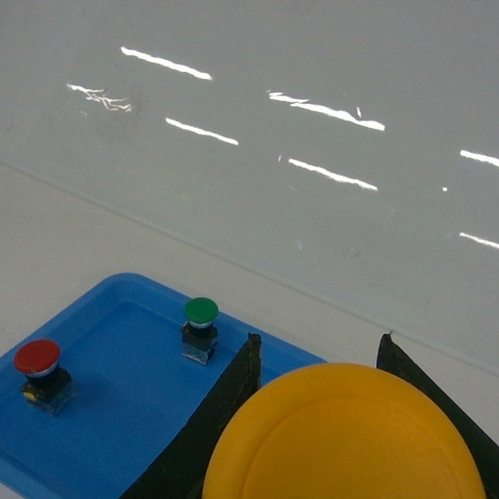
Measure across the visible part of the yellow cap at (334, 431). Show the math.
Real size ~ 3.8 cm
Edge pixels: (225, 431), (456, 431)
Size in pixels = 456 - 225 = 231 px
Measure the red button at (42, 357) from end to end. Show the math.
Real size ~ 3.8 cm
Edge pixels: (15, 357), (58, 357)
Size in pixels = 58 - 15 = 43 px
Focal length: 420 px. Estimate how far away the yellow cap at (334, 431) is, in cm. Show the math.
Distance from the camera = focal length * real size / size in pixels = 420 * 3.8 / 231 = 6.9 cm
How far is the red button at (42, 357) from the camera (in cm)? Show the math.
Distance from the camera = focal length * real size / size in pixels = 420 * 3.8 / 43 = 37.1 cm
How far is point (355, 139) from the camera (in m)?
0.576
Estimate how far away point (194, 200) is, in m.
0.671
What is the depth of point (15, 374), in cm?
42.4
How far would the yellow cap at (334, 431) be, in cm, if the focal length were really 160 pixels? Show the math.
Distance from the camera = focal length * real size / size in pixels = 160 * 3.8 / 231 = 2.6 cm
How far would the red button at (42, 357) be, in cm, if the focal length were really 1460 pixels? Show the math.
Distance from the camera = focal length * real size / size in pixels = 1460 * 3.8 / 43 = 129.0 cm
